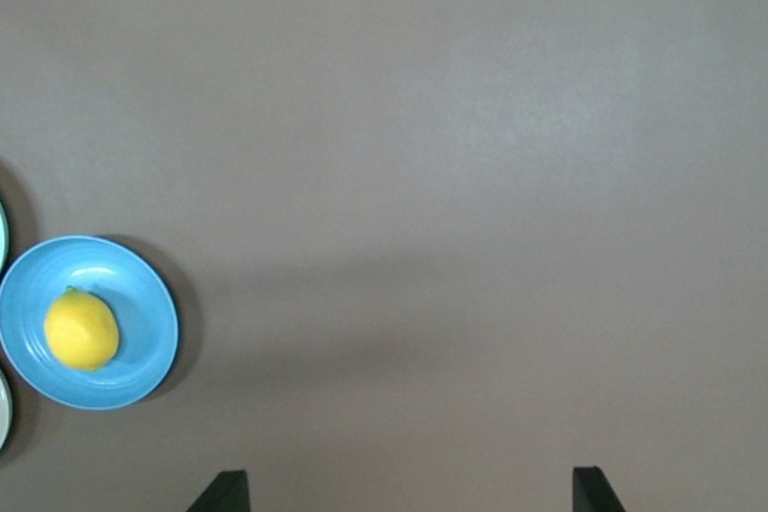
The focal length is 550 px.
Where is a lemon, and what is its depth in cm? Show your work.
Position in the image: (81, 326)
Edge pixels: (52, 303), (109, 359)
Size in the image = sqrt((109 - 52)^2 + (359 - 303)^2) = 80 px
Actual size: about 7.9 cm
Depth = focal length * actual size / size in the image = 550 * 7.9 / 80 = 54.3 cm
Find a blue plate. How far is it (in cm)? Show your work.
Position in the image: (100, 267)
Edge pixels: (21, 256), (152, 388)
Size in the image = sqrt((152 - 21)^2 + (388 - 256)^2) = 186 px
Actual size: about 19.7 cm
Depth = focal length * actual size / size in the image = 550 * 19.7 / 186 = 58.3 cm
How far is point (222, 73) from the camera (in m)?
0.579
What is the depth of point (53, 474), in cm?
66.1
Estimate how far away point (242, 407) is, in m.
0.646
